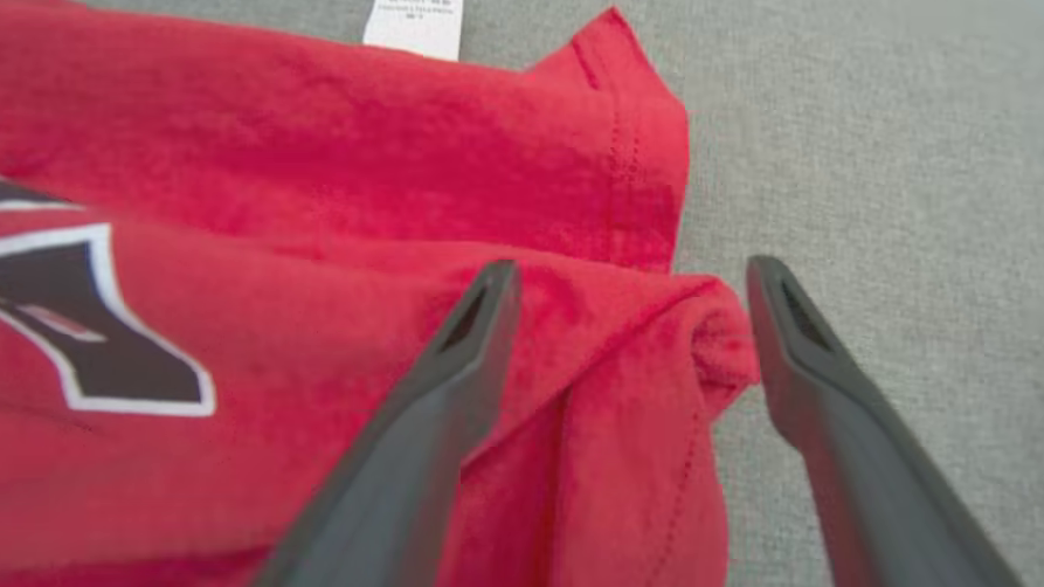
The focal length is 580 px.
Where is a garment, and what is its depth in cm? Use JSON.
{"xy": [212, 137], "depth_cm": 13.0}
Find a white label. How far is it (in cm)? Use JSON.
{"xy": [413, 21], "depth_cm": 17.2}
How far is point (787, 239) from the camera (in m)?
0.170
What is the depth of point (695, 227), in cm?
16.5
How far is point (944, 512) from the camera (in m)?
0.061
